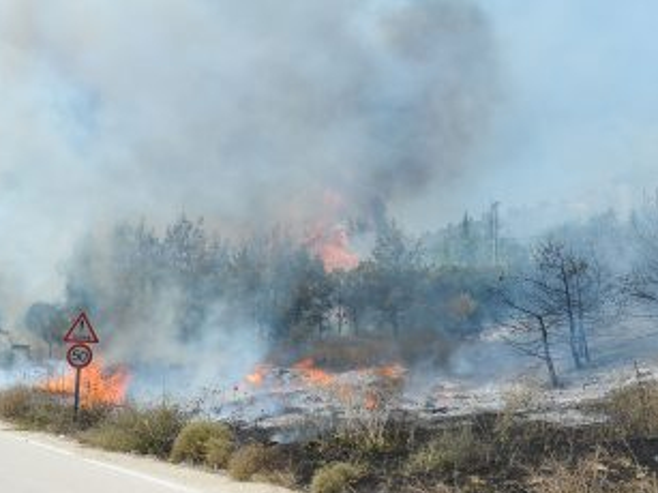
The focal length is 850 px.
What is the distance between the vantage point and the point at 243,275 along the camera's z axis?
41.8 m

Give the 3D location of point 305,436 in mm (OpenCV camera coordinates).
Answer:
(-400, 3039, 14049)

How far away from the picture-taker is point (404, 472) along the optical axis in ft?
35.2

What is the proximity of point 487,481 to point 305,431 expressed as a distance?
4.89 m

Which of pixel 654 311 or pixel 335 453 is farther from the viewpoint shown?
pixel 654 311

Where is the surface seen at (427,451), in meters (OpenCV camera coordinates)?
(1.28, 2.67, 11.57)

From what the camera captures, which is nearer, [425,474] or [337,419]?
[425,474]

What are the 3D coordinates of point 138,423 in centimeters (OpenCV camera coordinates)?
(-337, 309, 1511)

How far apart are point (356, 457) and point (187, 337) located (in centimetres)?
2444

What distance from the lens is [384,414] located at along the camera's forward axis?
47.3 ft

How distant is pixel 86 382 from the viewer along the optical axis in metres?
24.5

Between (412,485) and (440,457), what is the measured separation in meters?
0.92

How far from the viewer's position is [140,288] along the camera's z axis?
37.8 metres

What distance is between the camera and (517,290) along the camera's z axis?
37165mm

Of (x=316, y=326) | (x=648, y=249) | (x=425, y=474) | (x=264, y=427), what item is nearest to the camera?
(x=425, y=474)

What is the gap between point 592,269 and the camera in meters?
32.5

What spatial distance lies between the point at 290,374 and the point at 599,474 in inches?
876

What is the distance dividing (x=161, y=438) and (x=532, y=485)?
7.69 metres

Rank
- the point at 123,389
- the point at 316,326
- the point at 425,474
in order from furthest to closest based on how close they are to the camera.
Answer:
the point at 316,326, the point at 123,389, the point at 425,474

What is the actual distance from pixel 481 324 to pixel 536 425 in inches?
852

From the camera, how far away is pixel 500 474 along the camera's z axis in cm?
1026

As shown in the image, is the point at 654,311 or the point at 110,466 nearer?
the point at 110,466

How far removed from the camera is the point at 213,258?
145 feet
